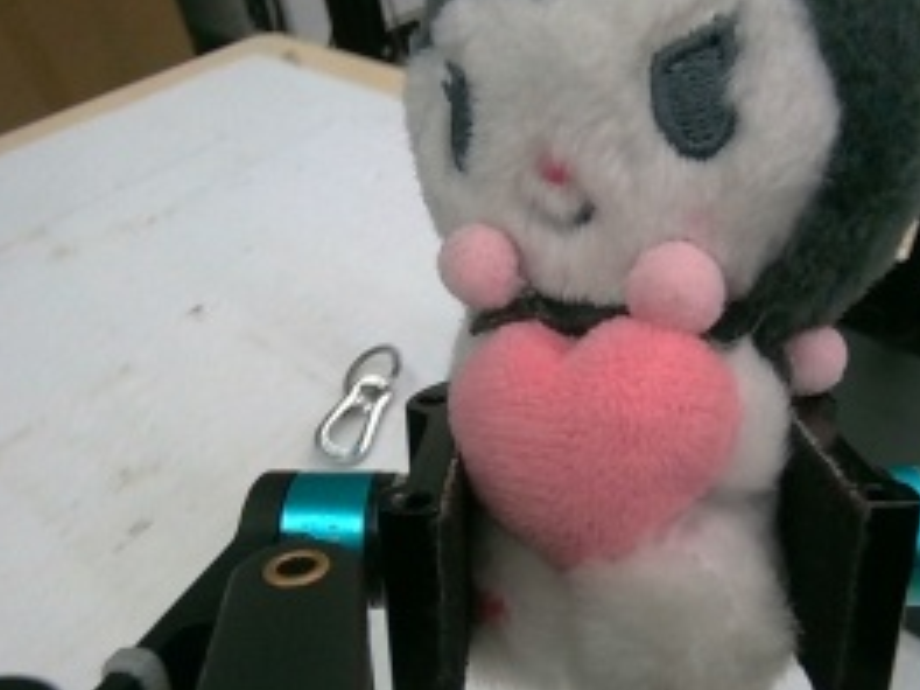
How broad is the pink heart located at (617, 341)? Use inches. about 1.2 inches
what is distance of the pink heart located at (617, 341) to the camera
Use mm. about 78 millimeters
